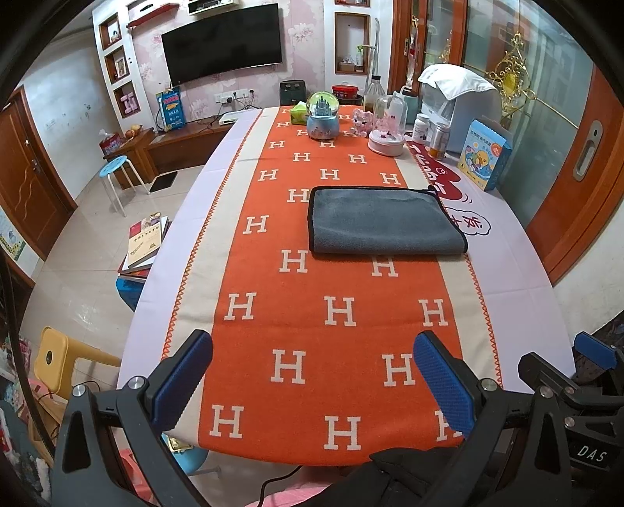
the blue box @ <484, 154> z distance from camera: 48 cm.
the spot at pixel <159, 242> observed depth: 68 cm.
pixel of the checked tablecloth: No checked tablecloth in view.
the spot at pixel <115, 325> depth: 108 cm.
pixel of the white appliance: <456, 105>
